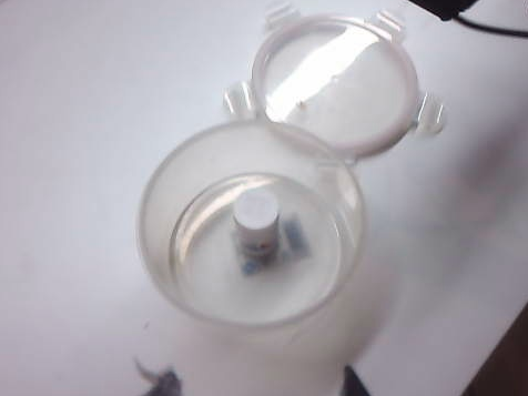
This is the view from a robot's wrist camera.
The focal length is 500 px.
(1) Which way, right or left, should you tell someone standing in front of the camera and facing it to turn so the box located at (168, 253) is straight ahead?
A: right
B: left
Solution: A
(2) If the photo were rotated 180 degrees, which side would the box located at (168, 253) end up on, left or right?
A: left
B: right
Solution: B
